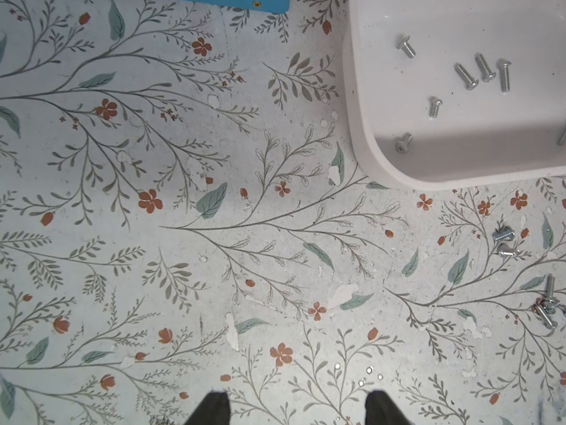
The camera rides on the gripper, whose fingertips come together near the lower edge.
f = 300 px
- How far off are the gripper fingertips from the screws at x=547, y=318?
(A) 28.7 centimetres (B) 15.5 centimetres (C) 53.3 centimetres (D) 8.3 centimetres
- (A)
